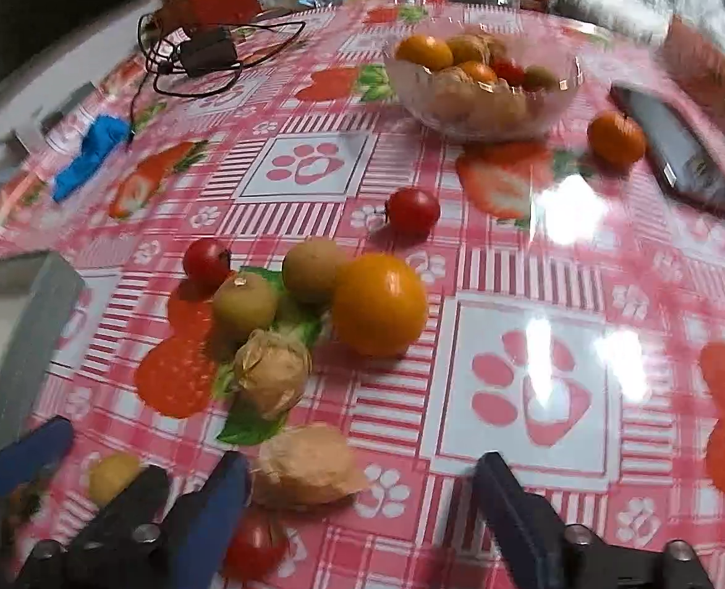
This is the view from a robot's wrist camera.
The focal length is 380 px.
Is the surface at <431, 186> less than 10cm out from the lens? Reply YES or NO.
NO
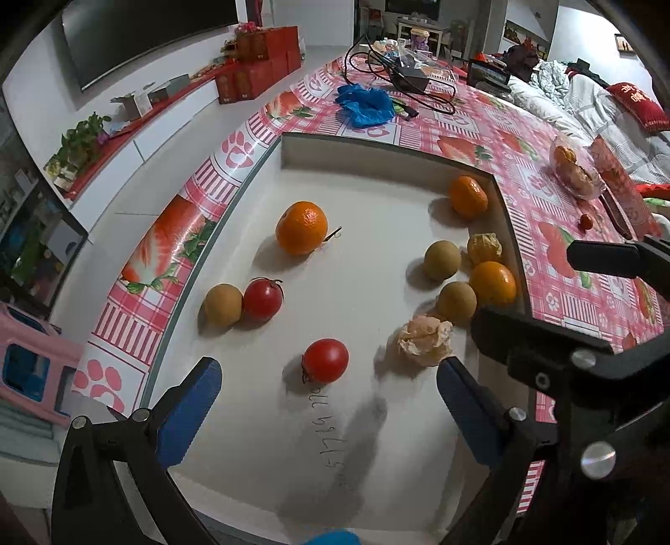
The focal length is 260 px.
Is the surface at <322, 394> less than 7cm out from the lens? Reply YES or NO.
NO
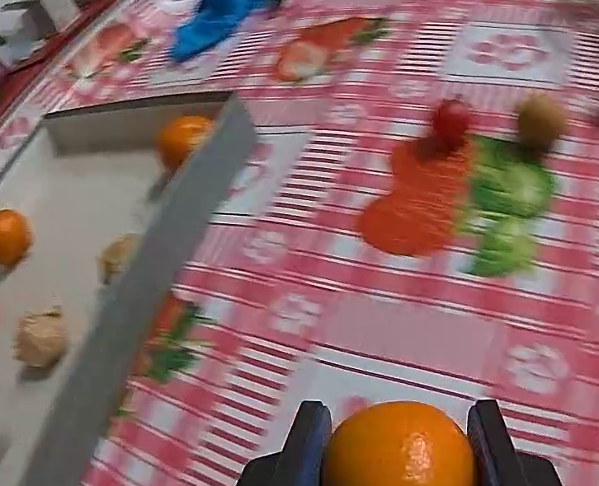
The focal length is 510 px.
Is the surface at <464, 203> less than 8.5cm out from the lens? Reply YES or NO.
NO
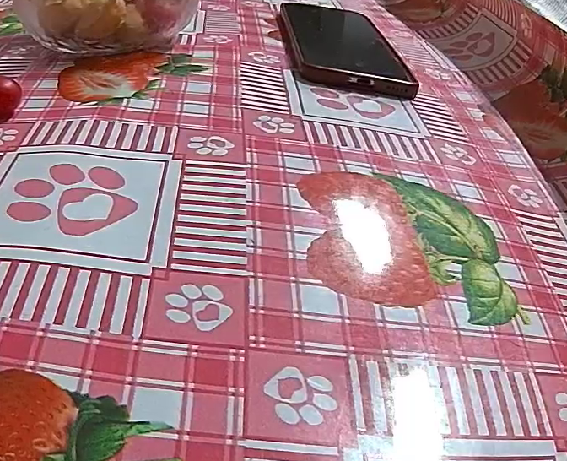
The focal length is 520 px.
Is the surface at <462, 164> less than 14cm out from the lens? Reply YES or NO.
NO
